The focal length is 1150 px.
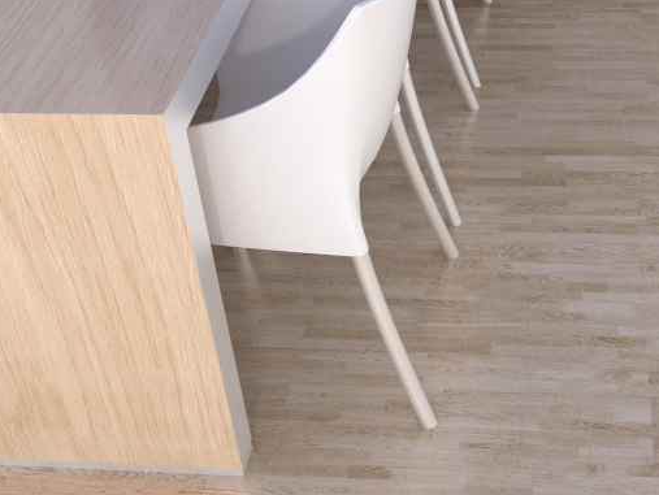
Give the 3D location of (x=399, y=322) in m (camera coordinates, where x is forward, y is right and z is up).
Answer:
(2.25, 0.14, -0.15)

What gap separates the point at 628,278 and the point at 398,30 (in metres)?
0.84

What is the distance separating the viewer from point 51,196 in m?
1.67

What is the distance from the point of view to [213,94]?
119 inches

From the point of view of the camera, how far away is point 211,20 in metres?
1.76

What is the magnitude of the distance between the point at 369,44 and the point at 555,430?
2.53 ft

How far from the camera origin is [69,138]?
1.60 metres

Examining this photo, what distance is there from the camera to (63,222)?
169cm

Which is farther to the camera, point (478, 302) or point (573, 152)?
point (573, 152)

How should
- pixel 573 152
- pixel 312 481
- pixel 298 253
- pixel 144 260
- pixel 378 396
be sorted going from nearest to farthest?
pixel 144 260 → pixel 312 481 → pixel 378 396 → pixel 298 253 → pixel 573 152

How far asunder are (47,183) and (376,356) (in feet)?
2.54

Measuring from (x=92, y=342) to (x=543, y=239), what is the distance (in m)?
1.01

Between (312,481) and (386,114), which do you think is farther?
(312,481)

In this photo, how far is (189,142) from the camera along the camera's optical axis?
1763 mm

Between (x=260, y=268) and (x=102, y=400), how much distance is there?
597mm

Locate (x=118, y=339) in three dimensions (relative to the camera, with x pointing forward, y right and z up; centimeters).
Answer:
(182, -32, -14)

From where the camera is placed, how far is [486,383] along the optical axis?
6.86ft

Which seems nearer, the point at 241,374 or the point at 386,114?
the point at 386,114

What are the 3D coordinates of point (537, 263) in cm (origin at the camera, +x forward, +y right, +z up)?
(235, 43, -3)

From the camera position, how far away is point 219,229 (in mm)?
1861

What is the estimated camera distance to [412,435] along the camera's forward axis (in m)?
2.01

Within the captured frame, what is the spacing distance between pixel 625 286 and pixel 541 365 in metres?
0.29

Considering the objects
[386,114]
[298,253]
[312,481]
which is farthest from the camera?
[298,253]
